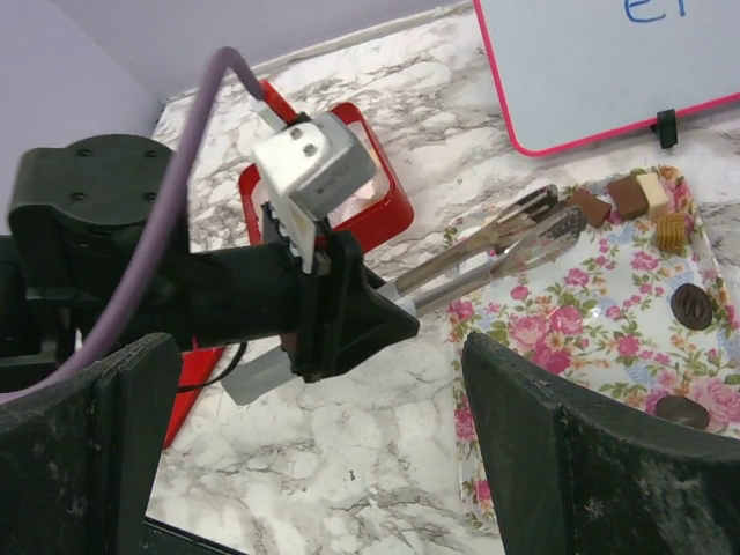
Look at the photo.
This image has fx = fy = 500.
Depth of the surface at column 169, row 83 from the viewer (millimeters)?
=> 987 millimeters from the camera.
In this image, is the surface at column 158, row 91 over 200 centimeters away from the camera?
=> nope
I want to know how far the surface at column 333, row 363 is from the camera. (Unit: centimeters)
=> It's roughly 31.1 centimeters from the lens.
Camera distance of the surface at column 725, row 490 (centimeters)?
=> 5.1 centimeters from the camera.
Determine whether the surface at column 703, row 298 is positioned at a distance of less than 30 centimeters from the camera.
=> nope
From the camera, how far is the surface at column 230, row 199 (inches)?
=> The camera is 29.2 inches from the surface at column 230, row 199.
